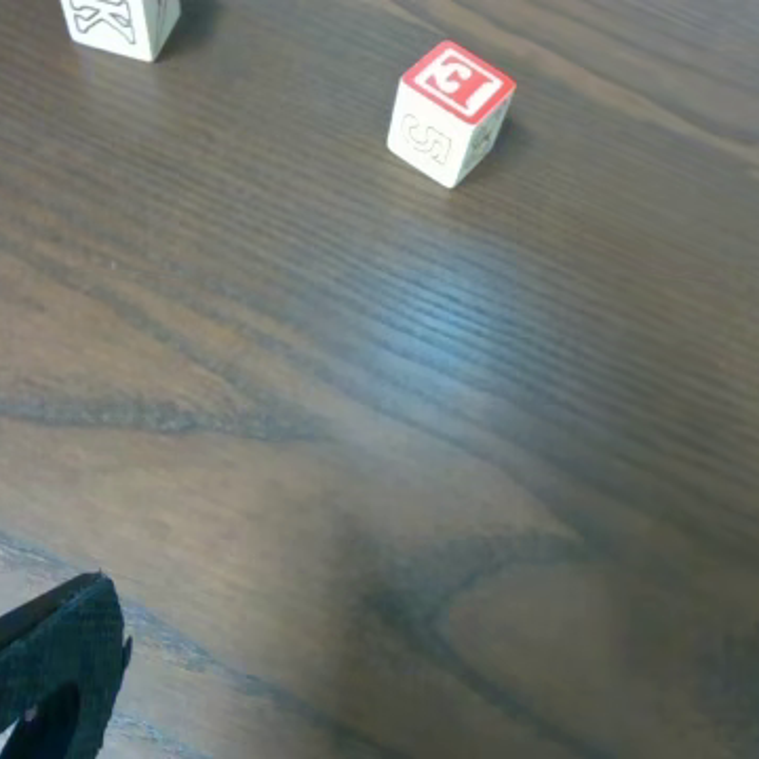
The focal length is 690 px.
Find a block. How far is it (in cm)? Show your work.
Pixel: (456, 91)
Edge pixels: (413, 166), (480, 59)
Span in pixels = √((480 - 413)² + (166 - 59)²) = 126 px
Actual span ≈ 4.1 cm
Distance from the camera = focal length · actual span / span in pixels = 690 · 4.1 / 126 = 22.5 cm
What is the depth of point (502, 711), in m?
0.17
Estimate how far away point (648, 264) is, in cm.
24.7
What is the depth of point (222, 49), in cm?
24.8
